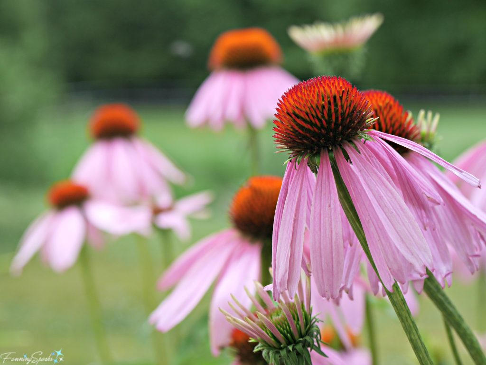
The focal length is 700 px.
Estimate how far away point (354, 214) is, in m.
0.200
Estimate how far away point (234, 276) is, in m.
0.288
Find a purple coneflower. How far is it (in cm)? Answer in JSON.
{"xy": [365, 179], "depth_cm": 20.1}
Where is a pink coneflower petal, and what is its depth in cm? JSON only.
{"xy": [326, 234], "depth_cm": 19.8}
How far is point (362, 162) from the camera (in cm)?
20.4
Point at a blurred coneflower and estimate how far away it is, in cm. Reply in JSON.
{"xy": [223, 262], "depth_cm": 30.9}
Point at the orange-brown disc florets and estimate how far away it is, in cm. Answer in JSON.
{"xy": [320, 115], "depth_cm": 21.6}
